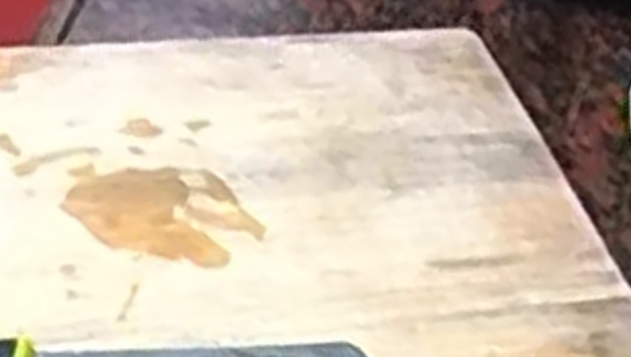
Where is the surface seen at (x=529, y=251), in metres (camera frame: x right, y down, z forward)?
(0.102, 0.035, 0.657)

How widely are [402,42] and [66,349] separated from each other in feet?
0.991

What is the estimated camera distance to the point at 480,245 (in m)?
0.658

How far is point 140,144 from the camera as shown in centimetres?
69.6

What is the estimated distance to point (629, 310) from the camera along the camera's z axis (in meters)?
0.632

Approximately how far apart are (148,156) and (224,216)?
2.24 inches

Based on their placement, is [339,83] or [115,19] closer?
[339,83]

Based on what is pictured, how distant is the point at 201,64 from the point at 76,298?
19.2 centimetres

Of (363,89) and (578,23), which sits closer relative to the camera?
(363,89)

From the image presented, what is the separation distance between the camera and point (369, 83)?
75.2cm

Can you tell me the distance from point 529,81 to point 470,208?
0.150 metres

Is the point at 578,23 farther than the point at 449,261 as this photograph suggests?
Yes

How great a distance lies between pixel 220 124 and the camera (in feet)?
2.347

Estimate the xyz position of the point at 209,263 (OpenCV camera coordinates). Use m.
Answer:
(-0.048, 0.039, 0.631)

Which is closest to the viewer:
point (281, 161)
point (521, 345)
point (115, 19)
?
point (521, 345)

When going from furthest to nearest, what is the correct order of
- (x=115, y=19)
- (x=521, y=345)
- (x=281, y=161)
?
(x=115, y=19) > (x=281, y=161) > (x=521, y=345)

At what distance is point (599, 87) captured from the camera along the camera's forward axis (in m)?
0.797

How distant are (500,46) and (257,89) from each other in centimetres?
17.5

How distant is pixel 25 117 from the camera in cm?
70.4

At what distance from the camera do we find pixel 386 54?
0.776m

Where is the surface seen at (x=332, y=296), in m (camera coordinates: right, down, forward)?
(0.008, 0.053, 0.620)

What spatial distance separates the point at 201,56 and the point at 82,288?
0.630 ft

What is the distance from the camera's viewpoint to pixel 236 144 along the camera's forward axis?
70.4 centimetres
